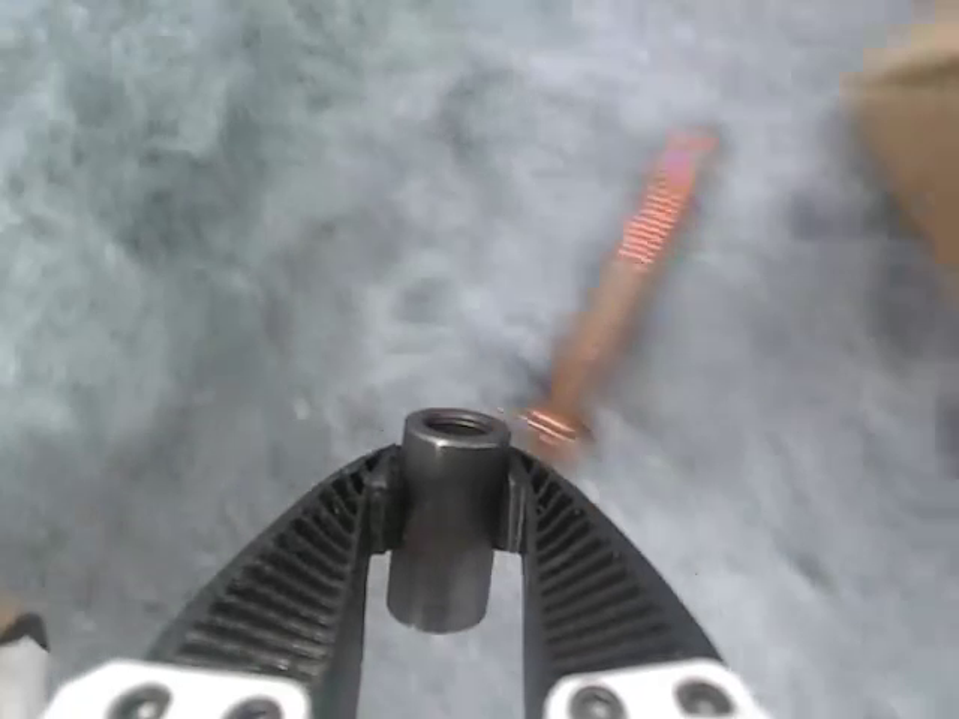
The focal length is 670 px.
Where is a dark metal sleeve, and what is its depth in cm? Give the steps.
Location: (445, 528)
Edge pixels: (440, 633), (462, 409)
Apparent span = sqrt((462 - 440)^2 + (633 - 409)^2) = 225 px
True span: about 4.0 cm
Depth = focal length * true span / apparent span = 670 * 4.0 / 225 = 11.9 cm
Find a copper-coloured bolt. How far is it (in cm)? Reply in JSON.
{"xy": [615, 292], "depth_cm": 14.9}
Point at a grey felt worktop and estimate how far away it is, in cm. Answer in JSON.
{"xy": [227, 225], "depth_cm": 14.8}
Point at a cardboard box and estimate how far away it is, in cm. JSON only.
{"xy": [914, 135], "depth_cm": 13.7}
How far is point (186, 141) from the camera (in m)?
0.143
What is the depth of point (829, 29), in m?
0.133
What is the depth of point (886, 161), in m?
0.140
